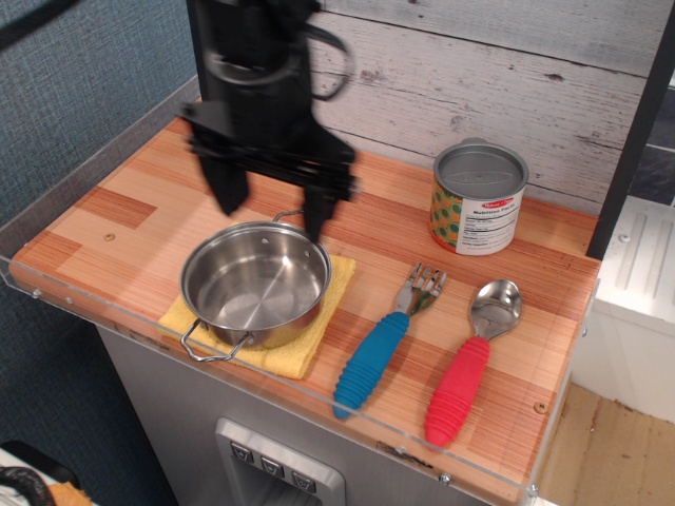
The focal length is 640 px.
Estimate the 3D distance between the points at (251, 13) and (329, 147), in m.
0.08
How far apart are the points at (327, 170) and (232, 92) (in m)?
0.06
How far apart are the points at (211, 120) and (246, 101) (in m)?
0.04
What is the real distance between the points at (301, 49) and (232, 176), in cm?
9.2
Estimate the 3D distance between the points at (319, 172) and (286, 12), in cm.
8.6
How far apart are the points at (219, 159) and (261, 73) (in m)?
0.08
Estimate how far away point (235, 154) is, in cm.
35.5
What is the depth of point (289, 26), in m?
0.28
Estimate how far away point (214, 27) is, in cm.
28.7
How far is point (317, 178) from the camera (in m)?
0.33
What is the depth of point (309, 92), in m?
0.34
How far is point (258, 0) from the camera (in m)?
0.27
